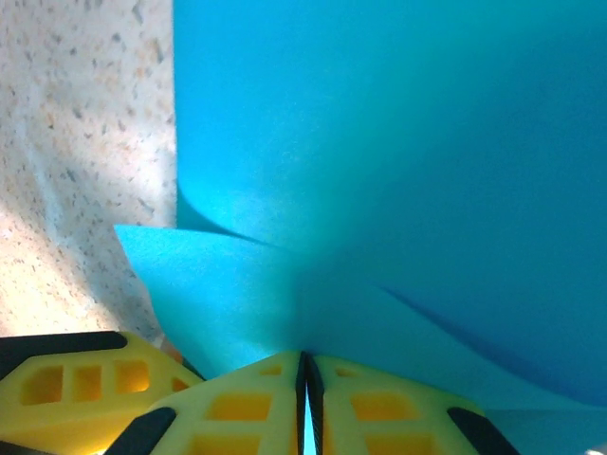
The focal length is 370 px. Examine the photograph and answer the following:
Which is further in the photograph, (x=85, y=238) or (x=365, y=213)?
(x=85, y=238)

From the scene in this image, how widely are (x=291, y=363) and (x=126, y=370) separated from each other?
0.220ft

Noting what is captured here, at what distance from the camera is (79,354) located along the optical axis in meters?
0.111

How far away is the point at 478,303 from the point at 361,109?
3.7 cm

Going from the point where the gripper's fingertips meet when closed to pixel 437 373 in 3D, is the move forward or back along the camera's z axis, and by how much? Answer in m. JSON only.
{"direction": "back", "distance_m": 0.023}

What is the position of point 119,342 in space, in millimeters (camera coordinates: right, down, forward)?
(-59, 36, 118)

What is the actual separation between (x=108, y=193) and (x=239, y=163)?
6.0 centimetres

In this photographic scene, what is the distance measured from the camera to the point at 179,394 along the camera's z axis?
67mm

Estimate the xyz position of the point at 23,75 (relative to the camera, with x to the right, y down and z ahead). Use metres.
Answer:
(-0.088, -0.049, 0.115)

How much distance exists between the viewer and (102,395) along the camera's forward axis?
0.106 m

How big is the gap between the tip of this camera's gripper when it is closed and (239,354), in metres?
0.023

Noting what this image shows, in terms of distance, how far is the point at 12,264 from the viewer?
0.209m

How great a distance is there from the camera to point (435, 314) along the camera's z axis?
67mm

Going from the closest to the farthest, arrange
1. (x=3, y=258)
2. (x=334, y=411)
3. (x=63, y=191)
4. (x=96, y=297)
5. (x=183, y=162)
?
(x=334, y=411), (x=183, y=162), (x=63, y=191), (x=96, y=297), (x=3, y=258)

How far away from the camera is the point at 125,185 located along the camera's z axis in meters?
0.107

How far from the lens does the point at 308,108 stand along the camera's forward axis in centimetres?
6.5

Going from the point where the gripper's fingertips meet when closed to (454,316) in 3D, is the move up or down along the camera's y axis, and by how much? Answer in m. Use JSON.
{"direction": "up", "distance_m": 0.020}

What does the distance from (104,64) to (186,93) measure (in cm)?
2.9

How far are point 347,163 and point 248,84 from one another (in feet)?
0.079

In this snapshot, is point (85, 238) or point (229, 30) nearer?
point (229, 30)

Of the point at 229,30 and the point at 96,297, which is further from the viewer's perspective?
the point at 96,297

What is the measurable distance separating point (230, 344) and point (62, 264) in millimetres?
107

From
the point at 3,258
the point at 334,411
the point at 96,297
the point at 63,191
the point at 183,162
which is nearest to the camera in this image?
the point at 334,411

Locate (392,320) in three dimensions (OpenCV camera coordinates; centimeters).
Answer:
(1.7, 1.7, 7.2)

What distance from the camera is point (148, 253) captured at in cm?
10.3

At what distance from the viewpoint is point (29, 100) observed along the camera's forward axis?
119 mm

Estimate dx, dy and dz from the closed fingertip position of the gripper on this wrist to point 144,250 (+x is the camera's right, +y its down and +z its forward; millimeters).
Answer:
(-46, -29, 10)
